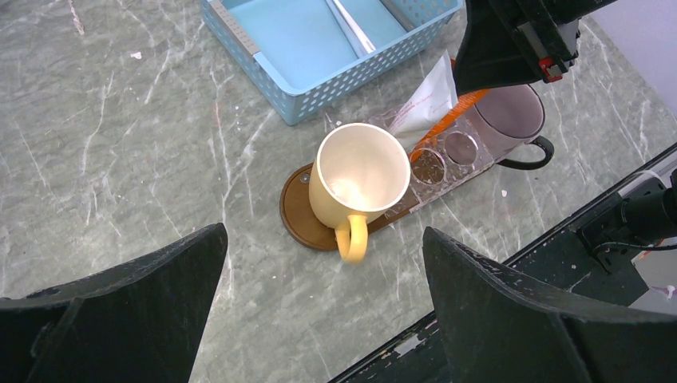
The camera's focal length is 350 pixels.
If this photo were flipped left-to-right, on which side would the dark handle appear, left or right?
left
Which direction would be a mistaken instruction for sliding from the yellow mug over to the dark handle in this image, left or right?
left
